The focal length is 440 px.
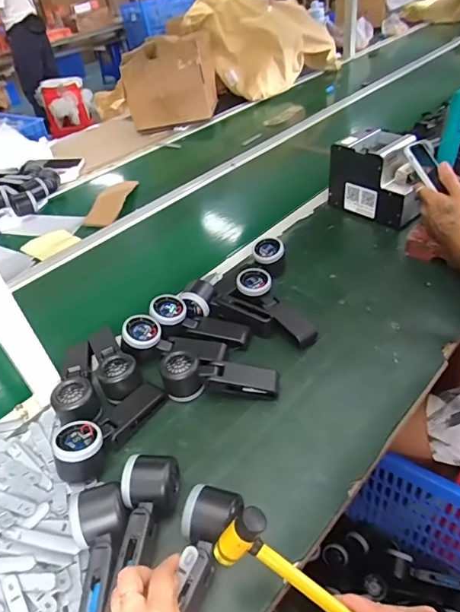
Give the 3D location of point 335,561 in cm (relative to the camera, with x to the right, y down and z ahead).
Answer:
(24.8, 60.2, 104.1)

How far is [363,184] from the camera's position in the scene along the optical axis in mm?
917

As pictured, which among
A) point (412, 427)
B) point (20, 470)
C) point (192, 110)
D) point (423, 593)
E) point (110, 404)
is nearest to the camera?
point (20, 470)

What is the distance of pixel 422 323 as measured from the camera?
0.722 meters

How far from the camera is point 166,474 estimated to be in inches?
19.60

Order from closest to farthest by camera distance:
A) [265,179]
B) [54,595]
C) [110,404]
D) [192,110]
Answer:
[54,595], [110,404], [192,110], [265,179]

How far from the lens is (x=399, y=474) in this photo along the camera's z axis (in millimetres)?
895

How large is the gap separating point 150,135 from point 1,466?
1.294 m

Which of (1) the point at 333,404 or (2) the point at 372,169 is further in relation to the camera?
(2) the point at 372,169

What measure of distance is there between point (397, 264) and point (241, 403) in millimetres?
418

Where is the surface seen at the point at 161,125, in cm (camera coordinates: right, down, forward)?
(-24.3, -64.0, 156.8)

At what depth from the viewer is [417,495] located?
0.915m

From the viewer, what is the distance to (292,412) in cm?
59.9

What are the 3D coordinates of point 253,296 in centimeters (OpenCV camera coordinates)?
(4.0, -1.6, 73.6)

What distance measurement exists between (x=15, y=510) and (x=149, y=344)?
269 mm

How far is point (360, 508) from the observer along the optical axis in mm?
1098

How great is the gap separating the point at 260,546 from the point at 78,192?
114.3cm

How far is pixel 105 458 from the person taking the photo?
58.0 cm

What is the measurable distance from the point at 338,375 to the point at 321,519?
20.9 centimetres

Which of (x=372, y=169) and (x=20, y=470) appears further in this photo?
(x=372, y=169)

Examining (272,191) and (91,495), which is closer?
(91,495)

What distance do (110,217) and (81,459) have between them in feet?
2.376

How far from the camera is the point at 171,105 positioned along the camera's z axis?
1.523m
